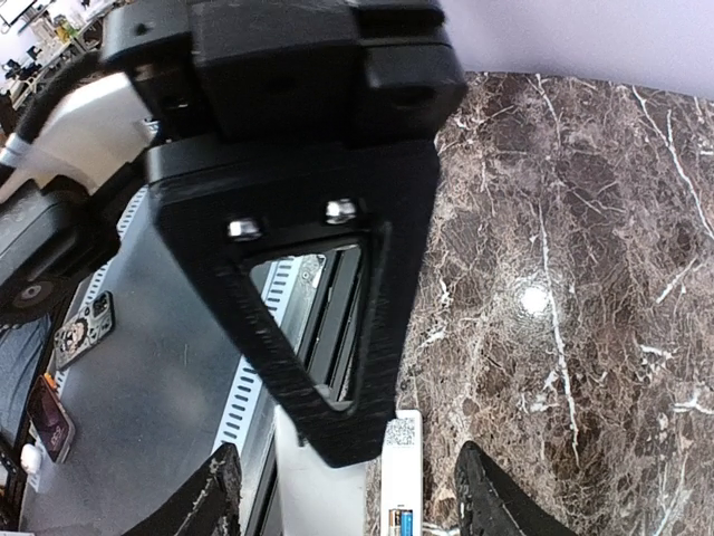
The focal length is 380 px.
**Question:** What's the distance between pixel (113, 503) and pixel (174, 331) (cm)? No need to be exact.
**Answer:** 26 centimeters

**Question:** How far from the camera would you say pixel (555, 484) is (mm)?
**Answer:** 271 millimeters

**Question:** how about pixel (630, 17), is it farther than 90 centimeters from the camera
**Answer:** No

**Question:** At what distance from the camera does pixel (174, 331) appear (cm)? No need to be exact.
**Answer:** 47 centimeters

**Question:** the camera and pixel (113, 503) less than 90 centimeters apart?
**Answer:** Yes

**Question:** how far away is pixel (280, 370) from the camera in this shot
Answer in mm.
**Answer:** 85 millimeters

